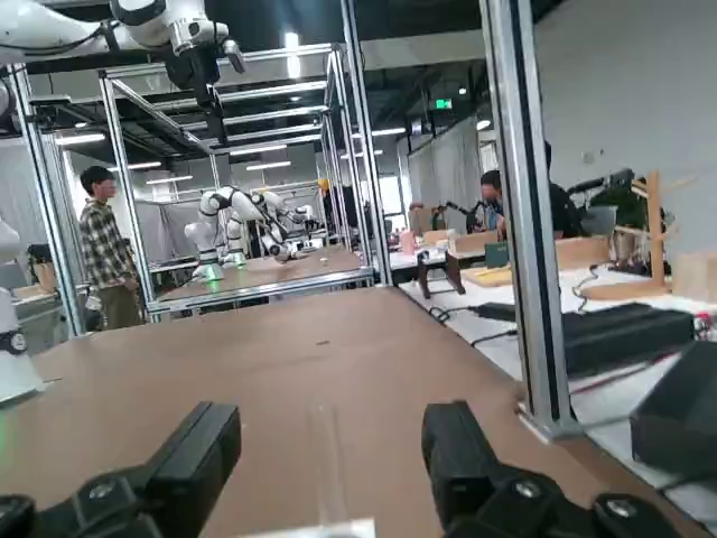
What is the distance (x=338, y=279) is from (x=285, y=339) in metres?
1.17

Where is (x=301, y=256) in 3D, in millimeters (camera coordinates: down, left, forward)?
(-144, 495, 3581)

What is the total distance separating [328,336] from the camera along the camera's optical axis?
107.6 centimetres

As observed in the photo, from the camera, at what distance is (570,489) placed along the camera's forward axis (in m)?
0.41

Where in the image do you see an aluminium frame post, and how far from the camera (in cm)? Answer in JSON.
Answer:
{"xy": [522, 201], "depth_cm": 49.5}

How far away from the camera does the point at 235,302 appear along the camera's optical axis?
7.356 feet

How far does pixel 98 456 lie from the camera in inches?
24.14

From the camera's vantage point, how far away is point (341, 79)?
8.157ft

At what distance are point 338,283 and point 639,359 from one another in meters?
1.71

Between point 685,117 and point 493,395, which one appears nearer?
point 493,395

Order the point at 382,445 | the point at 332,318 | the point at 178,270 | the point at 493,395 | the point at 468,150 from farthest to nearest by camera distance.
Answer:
the point at 468,150
the point at 178,270
the point at 332,318
the point at 493,395
the point at 382,445

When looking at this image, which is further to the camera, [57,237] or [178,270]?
[178,270]

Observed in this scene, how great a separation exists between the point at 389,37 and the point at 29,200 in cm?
451.2

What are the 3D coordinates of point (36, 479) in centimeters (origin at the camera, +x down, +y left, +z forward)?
(27.6, 43.6, 57.6)

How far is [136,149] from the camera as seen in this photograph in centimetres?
557.8

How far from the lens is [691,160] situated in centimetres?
357.1

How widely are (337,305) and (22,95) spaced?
4.450 ft

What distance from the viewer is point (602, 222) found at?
8.318ft
